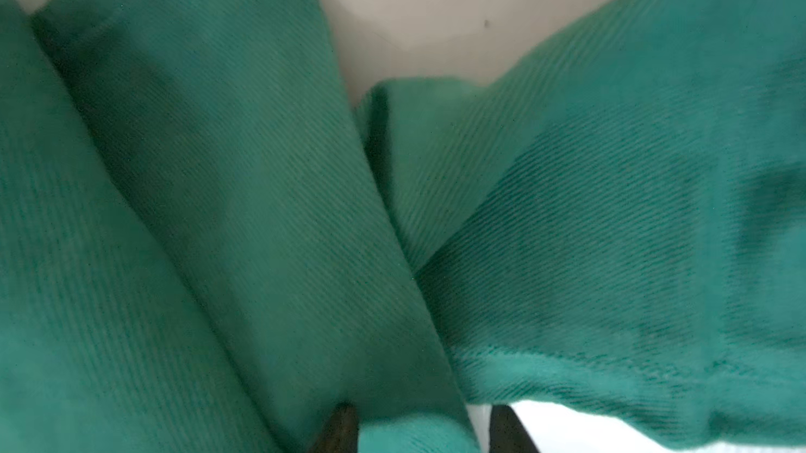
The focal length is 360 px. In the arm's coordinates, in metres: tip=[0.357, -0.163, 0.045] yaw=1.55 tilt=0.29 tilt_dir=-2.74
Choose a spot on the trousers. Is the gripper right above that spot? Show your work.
Trousers: pixel (695, 204)
Spot straight below the gripper: (421, 429)
Offset right in the image ≈ 0.069 m
Offset up in the image ≈ 0.053 m
Image right, in the arm's axes = (cos(yaw), sin(yaw)) = (cos(1.55), sin(1.55)) = (0.021, 1.000)
Image up, in the arm's axes = (-sin(yaw), cos(yaw)) = (-1.000, 0.021)
Move = offset right × image right + offset up × image up = 0.069 × (0.021, 1.000) + 0.053 × (-1.000, 0.021) = (-0.052, 0.070) m
Goal = tip + move = (0.357, -0.163) + (-0.052, 0.070) = (0.305, -0.093) m
Length of the move = √((-0.052)² + 0.070²) = 0.087 m
Lined up (within 0.02 m)? 0.087 ≥ 0.02, so no
